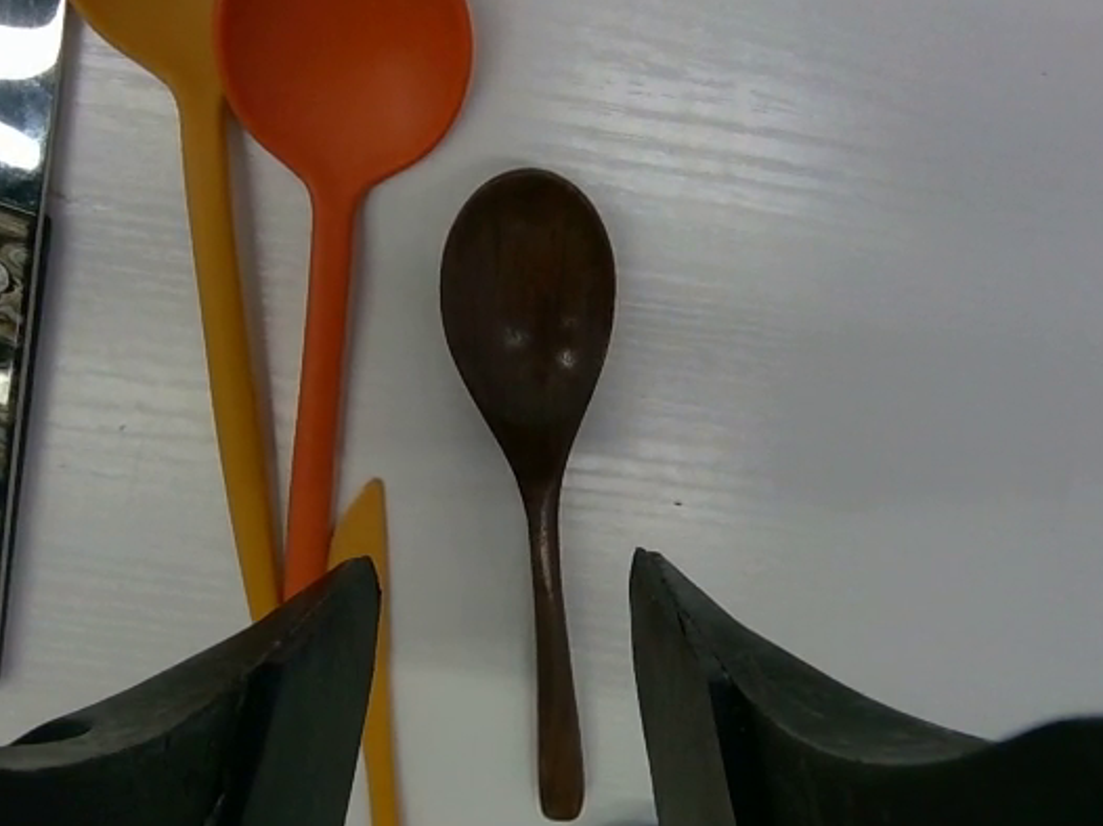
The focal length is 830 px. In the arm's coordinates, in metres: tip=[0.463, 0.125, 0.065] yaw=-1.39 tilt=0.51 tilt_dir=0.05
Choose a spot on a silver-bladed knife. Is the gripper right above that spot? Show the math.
Silver-bladed knife: at (9, 7)
Going straight down, the gripper lands at: (496, 480)
Gap right in the image ≈ -0.081 m
Gap up in the image ≈ 0.094 m
Image right, in the arm's axes = (cos(yaw), sin(yaw)) = (cos(-1.39), sin(-1.39)) = (0.180, -0.984)
Image up, in the arm's axes = (-sin(yaw), cos(yaw)) = (0.984, 0.180)
Move = gap right · image right + gap up · image up = -0.081 · (0.180, -0.984) + 0.094 · (0.984, 0.180) = (0.078, 0.097) m
Target = tip + move = (0.463, 0.125) + (0.078, 0.097) = (0.541, 0.222) m
Length of the move = √(0.078² + 0.097²) = 0.124 m
Lined up (within 0.02 m)? 0.124 ≥ 0.02, so no
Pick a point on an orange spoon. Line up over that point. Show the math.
Orange spoon: at (344, 45)
Going straight down, the gripper lands at: (496, 480)
Gap right in the image ≈ -0.025 m
Gap up in the image ≈ 0.088 m
Image right, in the arm's axes = (cos(yaw), sin(yaw)) = (cos(-1.39), sin(-1.39)) = (0.180, -0.984)
Image up, in the arm's axes = (-sin(yaw), cos(yaw)) = (0.984, 0.180)
Move = gap right · image right + gap up · image up = -0.025 · (0.180, -0.984) + 0.088 · (0.984, 0.180) = (0.082, 0.040) m
Target = tip + move = (0.463, 0.125) + (0.082, 0.040) = (0.545, 0.165) m
Length of the move = √(0.082² + 0.040²) = 0.091 m
Lined up before the move (within 0.02 m)? 0.091 ≥ 0.02, so no
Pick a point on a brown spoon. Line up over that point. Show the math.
Brown spoon: at (525, 273)
Going straight down, the gripper lands at: (496, 480)
Gap right in the image ≈ 0.006 m
Gap up in the image ≈ 0.049 m
Image right, in the arm's axes = (cos(yaw), sin(yaw)) = (cos(-1.39), sin(-1.39)) = (0.180, -0.984)
Image up, in the arm's axes = (-sin(yaw), cos(yaw)) = (0.984, 0.180)
Move = gap right · image right + gap up · image up = 0.006 · (0.180, -0.984) + 0.049 · (0.984, 0.180) = (0.049, 0.003) m
Target = tip + move = (0.463, 0.125) + (0.049, 0.003) = (0.512, 0.128) m
Length of the move = √(0.049² + 0.003²) = 0.049 m
Lined up before the move (within 0.02 m)? 0.049 ≥ 0.02, so no
